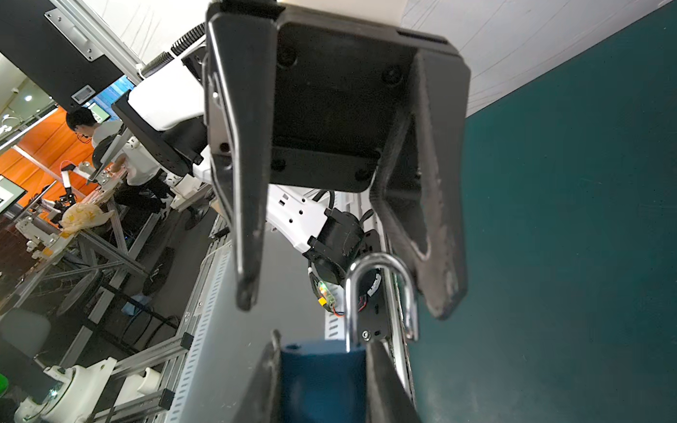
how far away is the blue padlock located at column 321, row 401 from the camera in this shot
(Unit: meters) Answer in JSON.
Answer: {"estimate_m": 0.079}
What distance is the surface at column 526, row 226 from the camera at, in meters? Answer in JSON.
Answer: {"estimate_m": 0.471}
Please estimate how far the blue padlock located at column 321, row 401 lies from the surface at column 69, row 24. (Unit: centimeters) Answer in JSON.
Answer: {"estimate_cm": 92.3}
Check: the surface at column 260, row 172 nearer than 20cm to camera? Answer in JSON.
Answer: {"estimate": true}
